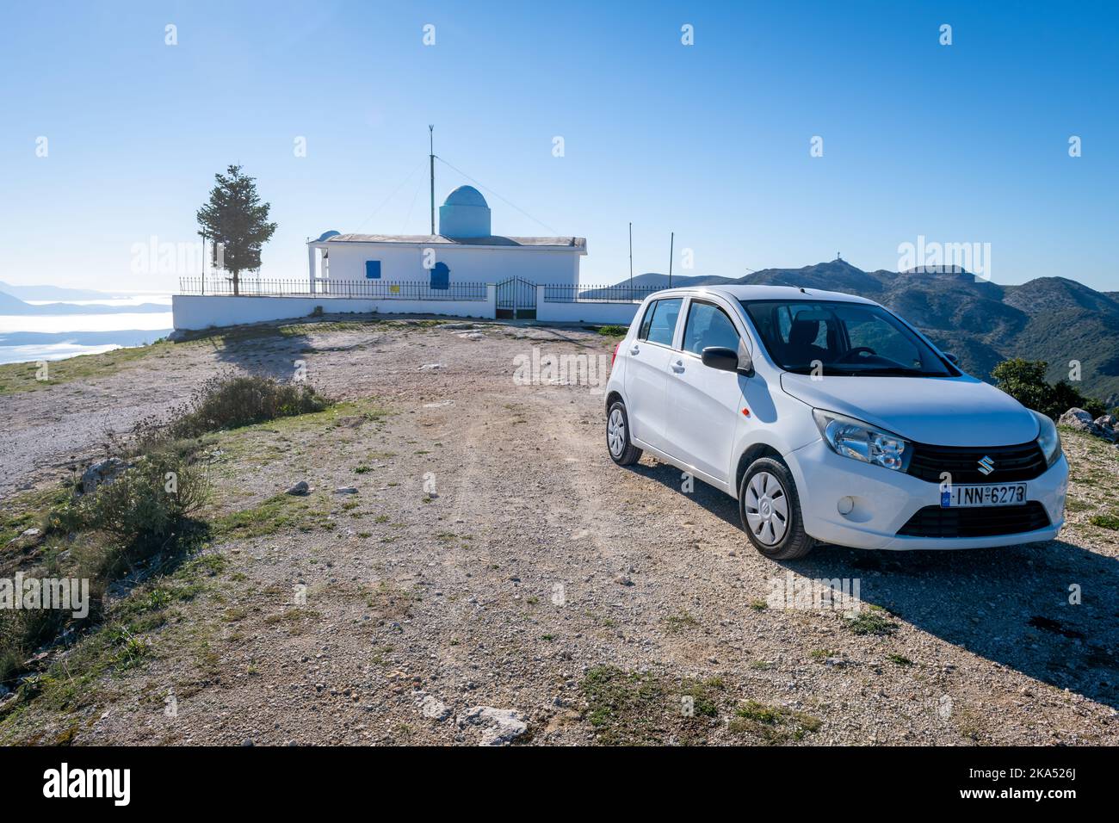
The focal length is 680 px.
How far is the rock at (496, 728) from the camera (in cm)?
317.0
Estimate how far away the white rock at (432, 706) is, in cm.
327.9
